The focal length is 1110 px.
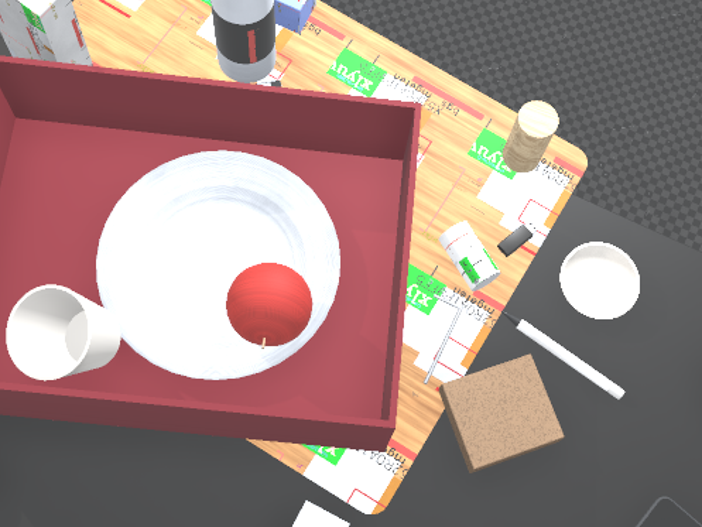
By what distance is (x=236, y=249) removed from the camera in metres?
1.080

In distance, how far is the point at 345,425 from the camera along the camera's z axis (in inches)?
36.49

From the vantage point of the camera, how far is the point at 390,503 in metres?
1.016

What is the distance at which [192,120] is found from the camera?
1.084m

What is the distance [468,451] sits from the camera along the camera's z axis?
3.307 ft

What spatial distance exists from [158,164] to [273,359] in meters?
0.235

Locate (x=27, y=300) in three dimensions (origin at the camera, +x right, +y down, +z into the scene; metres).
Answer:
(-0.281, 0.032, 0.978)

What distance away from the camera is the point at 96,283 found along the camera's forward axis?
1.066 metres

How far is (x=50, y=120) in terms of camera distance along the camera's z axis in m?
1.115

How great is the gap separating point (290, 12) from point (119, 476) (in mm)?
487

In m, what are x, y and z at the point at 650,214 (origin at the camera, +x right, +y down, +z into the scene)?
(0.582, -0.096, 2.148)

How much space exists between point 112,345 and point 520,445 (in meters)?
0.380

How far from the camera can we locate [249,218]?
1.091 metres

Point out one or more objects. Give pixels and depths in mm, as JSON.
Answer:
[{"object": "bowl", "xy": [599, 280], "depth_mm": 1092}, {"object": "cup", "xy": [60, 334], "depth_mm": 1032}]
